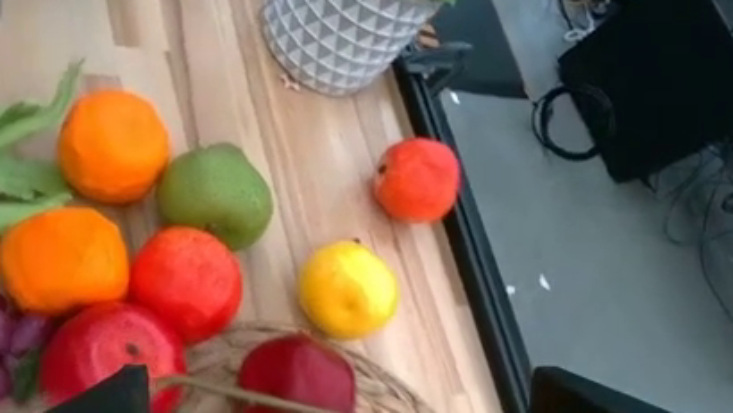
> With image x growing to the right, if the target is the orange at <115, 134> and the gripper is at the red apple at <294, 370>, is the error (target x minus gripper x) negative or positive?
negative
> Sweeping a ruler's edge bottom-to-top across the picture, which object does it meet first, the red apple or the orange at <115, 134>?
the red apple
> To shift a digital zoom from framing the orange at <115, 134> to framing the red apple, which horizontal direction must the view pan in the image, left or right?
right
